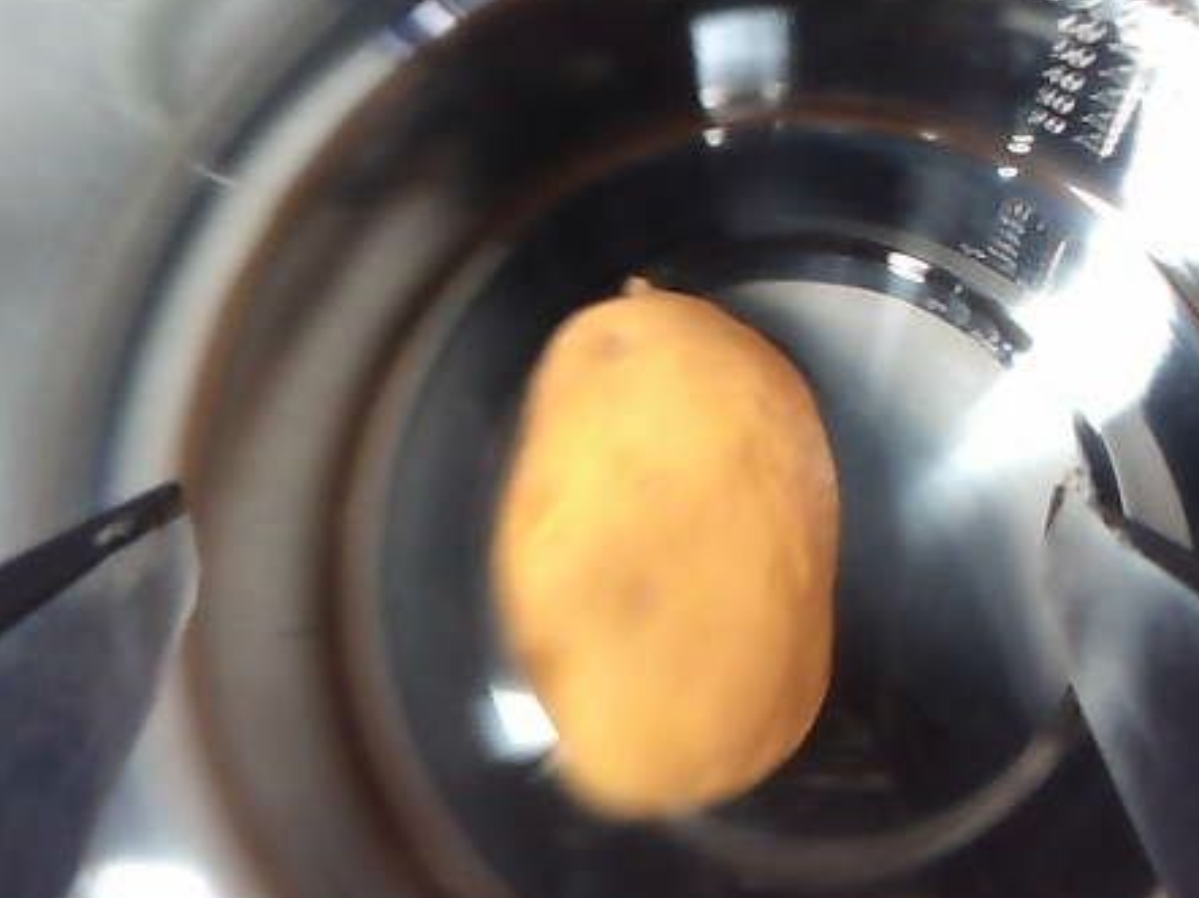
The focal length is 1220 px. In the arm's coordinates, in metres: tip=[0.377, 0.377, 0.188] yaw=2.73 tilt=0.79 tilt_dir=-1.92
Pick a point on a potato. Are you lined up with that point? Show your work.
Potato: at (665, 541)
Going straight down, the gripper lands at: (643, 609)
Offset right in the image ≈ 0.003 m
Offset up in the image ≈ 0.010 m
Image right, in the arm's axes = (cos(yaw), sin(yaw)) = (cos(2.73), sin(2.73)) = (-0.916, 0.400)
Image up, in the arm's axes = (-sin(yaw), cos(yaw)) = (-0.400, -0.916)
Move = offset right × image right + offset up × image up = 0.003 × (-0.916, 0.400) + 0.010 × (-0.400, -0.916) = (-0.007, -0.008) m
Goal = tip + move = (0.377, 0.377) + (-0.007, -0.008) = (0.370, 0.369) m
Distance to move = √((-0.007)² + (-0.008)²) = 0.011 m
Lined up (within 0.02 m)? 0.011 < 0.02, so yes
